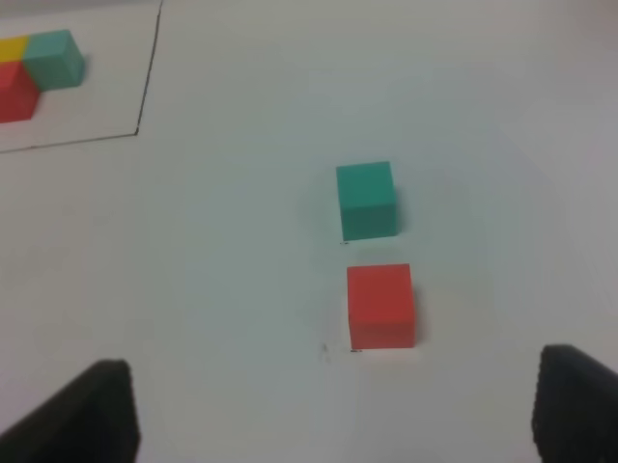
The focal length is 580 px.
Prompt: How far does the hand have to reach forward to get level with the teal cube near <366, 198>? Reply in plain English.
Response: For the fingertips to be even with the teal cube near <366, 198>, the arm must advance 10.8 in.

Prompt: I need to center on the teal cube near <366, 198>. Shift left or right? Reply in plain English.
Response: Relative to the end effector, the teal cube near <366, 198> falls on the right.

